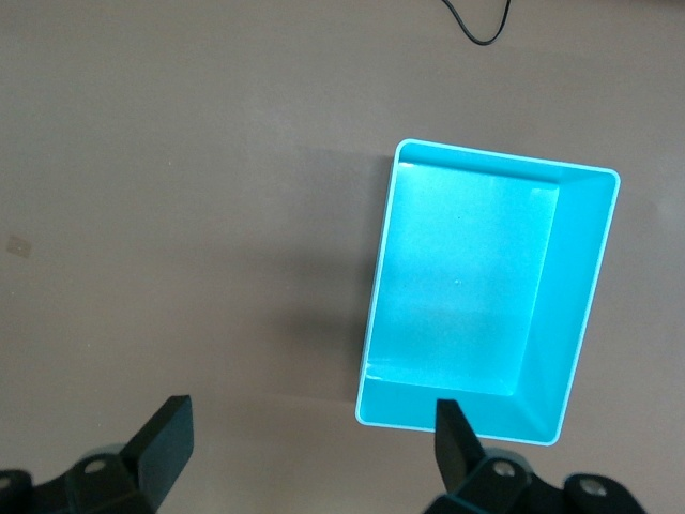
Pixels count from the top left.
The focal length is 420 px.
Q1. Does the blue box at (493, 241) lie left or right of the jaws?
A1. Right

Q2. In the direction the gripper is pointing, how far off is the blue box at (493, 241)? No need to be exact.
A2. 38 centimeters

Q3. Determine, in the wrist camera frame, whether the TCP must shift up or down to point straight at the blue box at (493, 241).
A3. Up

